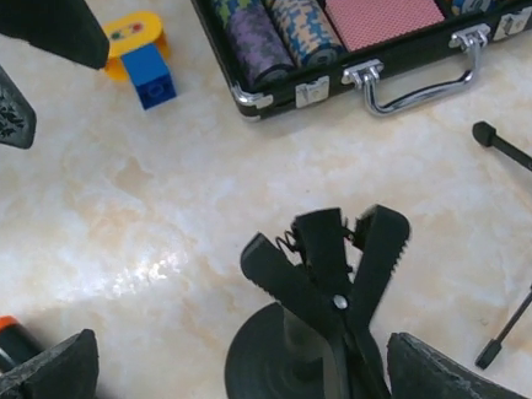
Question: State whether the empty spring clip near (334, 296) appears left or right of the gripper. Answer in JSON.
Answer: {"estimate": "right"}

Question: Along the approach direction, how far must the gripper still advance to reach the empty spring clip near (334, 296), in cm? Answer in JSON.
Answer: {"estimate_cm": 1.5}

